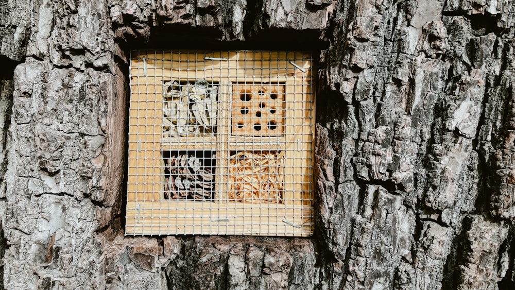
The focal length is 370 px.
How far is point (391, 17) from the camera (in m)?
0.294
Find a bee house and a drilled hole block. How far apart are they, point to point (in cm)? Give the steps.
Bee house: at (220, 143), depth ≈ 32.1 cm
Drilled hole block: at (258, 110), depth ≈ 32.8 cm
Difference in the image plane ≈ 4.4 cm
Depth difference = 32.8 - 32.1 = 0.7 cm
Total distance = √(difference in the image plane² + depth difference²) = √(4.4² + 0.7²) = 4.5 cm
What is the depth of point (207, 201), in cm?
32.9
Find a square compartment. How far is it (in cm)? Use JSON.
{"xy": [189, 108], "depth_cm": 33.1}
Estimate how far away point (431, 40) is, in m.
0.288
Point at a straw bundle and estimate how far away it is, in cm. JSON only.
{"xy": [256, 176], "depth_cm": 32.9}
